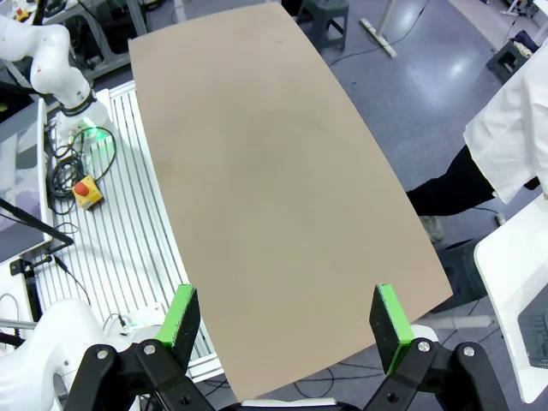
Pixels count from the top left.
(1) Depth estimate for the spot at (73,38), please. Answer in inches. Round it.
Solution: 69 in.
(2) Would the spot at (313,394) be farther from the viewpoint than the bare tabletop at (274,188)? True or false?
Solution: True.
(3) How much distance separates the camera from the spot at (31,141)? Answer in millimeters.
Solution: 859 mm.
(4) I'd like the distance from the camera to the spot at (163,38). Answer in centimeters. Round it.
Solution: 93 cm.
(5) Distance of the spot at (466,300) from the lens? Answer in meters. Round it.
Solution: 1.26 m.
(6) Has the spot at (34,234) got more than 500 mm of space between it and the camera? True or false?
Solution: True.
